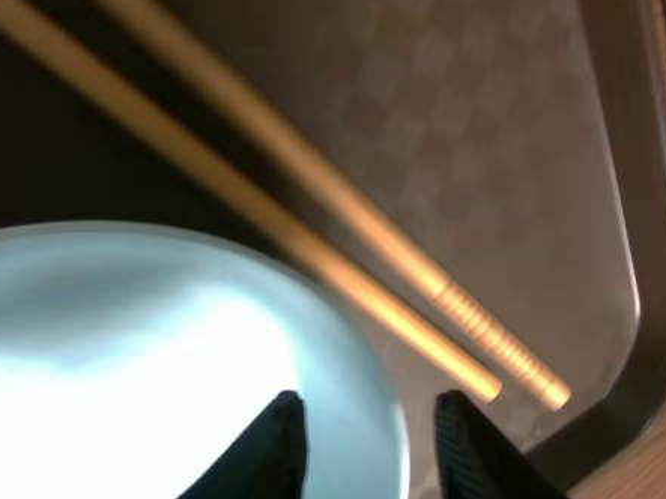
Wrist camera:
- Relative to the camera, is the point at (x=60, y=356) nearer than the chopsticks at (x=333, y=269)?
- Yes.
- depth from camera for the point at (x=532, y=161)
- 15.8 centimeters.
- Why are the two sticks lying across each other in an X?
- They don't cross; they lie side by side.
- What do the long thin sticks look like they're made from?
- They seem to be made of wood or bamboo.
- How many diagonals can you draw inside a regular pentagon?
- A pentagon has five diagonals.
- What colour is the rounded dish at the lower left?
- White or pale blue
